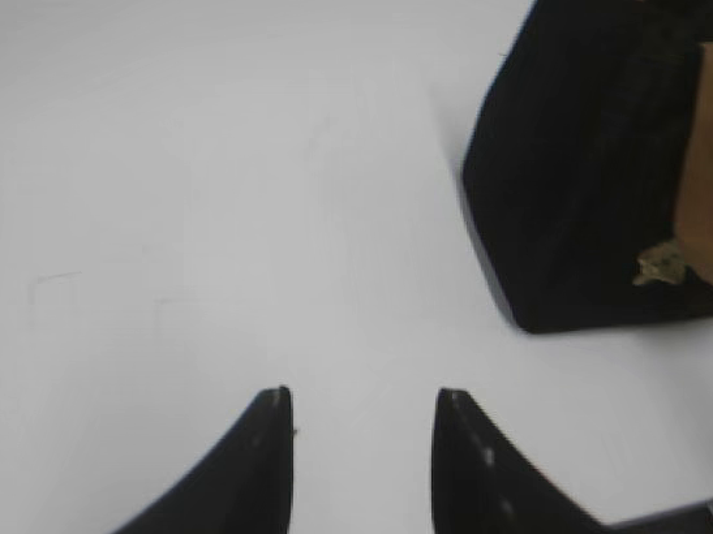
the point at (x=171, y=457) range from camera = 36.7 centimeters
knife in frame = no
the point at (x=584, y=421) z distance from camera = 38.8 centimeters
